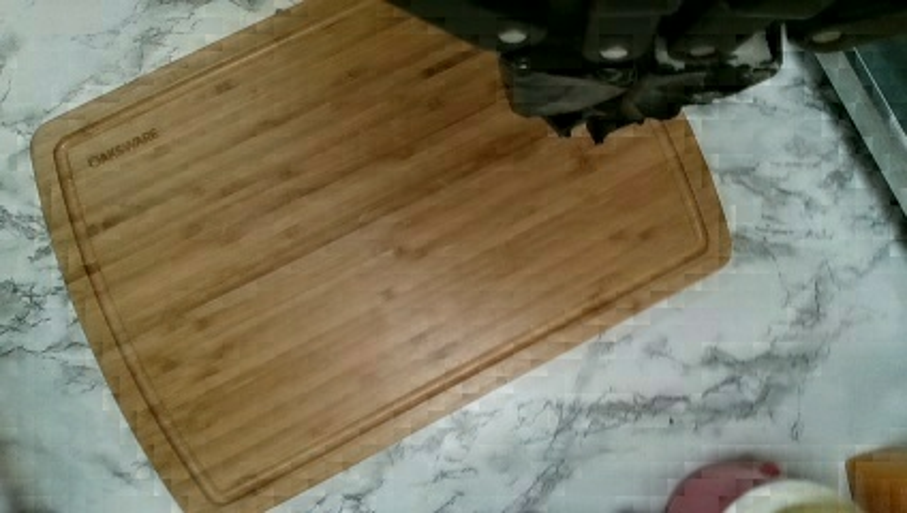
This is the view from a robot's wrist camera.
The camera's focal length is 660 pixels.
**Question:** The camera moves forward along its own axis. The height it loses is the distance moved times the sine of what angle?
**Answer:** 84 degrees

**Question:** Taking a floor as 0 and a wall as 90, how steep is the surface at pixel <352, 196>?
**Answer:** 1 degree

